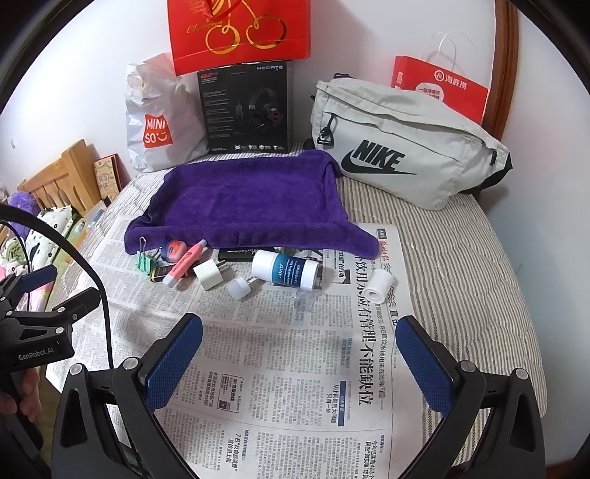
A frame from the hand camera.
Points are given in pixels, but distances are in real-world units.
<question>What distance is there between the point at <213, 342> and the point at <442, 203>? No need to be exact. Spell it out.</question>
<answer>Four hundred thirty-nine millimetres.</answer>
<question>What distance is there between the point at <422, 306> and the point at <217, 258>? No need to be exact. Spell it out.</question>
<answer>Two hundred eighty-four millimetres.</answer>
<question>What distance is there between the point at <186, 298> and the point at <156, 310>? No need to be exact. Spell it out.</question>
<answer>Forty-six millimetres.</answer>
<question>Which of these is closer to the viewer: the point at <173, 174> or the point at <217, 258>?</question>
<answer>The point at <217, 258>.</answer>
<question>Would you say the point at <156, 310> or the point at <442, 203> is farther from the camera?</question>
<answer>The point at <442, 203>.</answer>
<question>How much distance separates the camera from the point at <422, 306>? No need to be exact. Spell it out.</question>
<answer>Two hundred fifty-three millimetres.</answer>
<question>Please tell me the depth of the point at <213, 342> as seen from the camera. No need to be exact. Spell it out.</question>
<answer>Two hundred twenty-two millimetres.</answer>
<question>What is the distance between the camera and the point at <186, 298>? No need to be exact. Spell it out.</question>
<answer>Two hundred sixty-one millimetres.</answer>
